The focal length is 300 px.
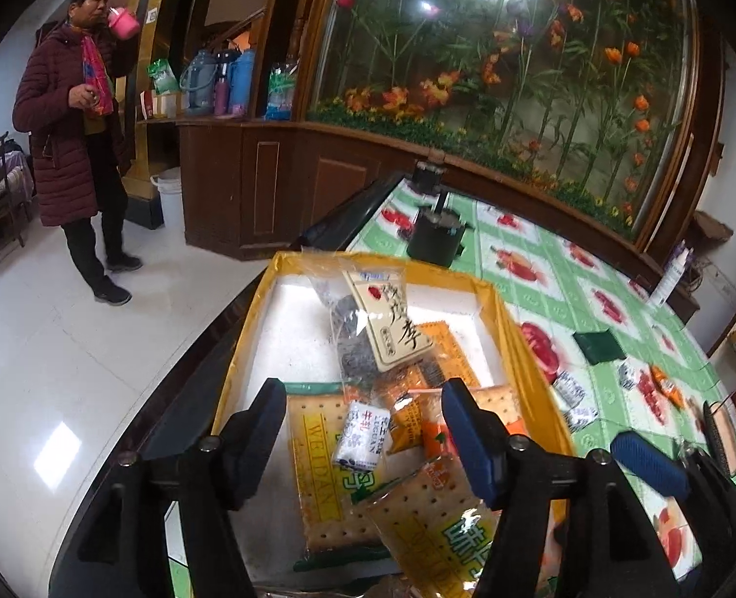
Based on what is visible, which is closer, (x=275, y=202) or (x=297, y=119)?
(x=297, y=119)

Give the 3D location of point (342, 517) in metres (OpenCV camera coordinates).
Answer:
(-0.012, 0.102, 0.112)

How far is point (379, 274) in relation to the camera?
0.615ft

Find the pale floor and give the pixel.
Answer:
(50,366)

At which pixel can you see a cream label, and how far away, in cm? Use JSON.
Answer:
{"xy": [391, 327], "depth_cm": 16.4}

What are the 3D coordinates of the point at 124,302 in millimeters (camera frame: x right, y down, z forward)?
(-1168, 9, 1092)

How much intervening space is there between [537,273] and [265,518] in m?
0.460

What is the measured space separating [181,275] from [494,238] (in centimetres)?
146.3

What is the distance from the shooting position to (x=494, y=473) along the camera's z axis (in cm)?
6.5

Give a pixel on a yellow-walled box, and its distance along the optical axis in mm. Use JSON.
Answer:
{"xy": [248, 346], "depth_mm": 168}

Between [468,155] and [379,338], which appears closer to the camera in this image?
[379,338]

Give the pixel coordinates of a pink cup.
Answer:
[125, 23]

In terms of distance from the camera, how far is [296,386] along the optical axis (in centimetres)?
16.3

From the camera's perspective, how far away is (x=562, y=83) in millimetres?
840

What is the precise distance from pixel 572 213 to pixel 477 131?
1.845 feet

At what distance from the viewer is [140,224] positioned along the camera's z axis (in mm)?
1576

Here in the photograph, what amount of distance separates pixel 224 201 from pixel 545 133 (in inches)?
61.62

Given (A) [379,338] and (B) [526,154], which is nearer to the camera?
(A) [379,338]

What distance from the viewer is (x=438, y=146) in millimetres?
1161

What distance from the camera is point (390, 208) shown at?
1.503 ft

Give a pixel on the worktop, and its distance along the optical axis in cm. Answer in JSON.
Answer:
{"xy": [537, 279], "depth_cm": 39.9}

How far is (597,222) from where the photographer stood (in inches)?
43.33

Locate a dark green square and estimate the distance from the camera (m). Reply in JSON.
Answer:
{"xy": [598, 346], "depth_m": 0.288}
